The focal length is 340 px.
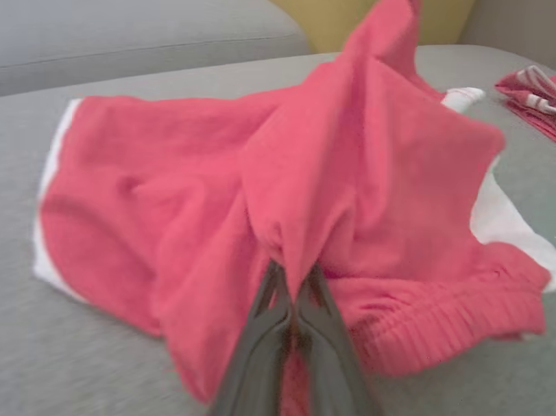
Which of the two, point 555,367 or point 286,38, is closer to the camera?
point 555,367

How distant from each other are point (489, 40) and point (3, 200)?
82.4cm

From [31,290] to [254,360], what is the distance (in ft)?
0.434

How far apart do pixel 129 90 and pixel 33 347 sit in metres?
0.224

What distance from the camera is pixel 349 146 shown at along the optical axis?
13.3cm

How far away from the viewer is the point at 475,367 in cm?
14.5

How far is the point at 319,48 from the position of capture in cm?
64.2

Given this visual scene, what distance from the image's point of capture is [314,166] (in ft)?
0.371

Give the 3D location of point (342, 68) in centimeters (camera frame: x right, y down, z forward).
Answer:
(2.8, -6.1, 15.0)

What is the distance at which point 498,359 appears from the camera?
0.488 feet

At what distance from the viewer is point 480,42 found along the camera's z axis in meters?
0.685

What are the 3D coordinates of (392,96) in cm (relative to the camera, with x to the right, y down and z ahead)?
(5.0, -4.9, 14.8)

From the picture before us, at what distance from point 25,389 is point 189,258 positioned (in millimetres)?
77

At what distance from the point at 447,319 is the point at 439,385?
0.226ft

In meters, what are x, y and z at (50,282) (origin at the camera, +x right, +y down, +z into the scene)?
(-0.101, 0.033, 0.148)

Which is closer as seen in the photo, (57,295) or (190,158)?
(57,295)

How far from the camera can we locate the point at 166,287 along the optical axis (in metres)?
0.134

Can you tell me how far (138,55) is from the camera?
0.459m

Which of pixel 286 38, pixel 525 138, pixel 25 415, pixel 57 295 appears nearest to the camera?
pixel 25 415

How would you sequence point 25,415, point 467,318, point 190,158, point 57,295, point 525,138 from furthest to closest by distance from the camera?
point 525,138, point 190,158, point 57,295, point 25,415, point 467,318

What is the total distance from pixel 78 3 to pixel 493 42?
0.728 metres

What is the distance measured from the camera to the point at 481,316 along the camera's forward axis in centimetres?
9.5
